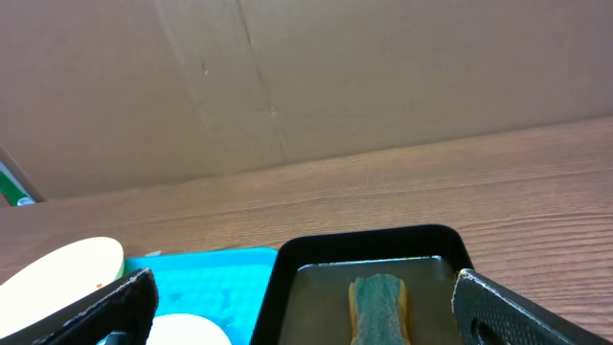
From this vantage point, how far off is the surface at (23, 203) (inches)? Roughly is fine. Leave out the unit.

33

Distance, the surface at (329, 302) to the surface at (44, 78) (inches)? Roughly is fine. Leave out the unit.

29

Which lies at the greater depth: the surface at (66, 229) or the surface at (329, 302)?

surface at (66, 229)

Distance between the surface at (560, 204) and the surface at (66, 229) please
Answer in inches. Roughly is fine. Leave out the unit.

33

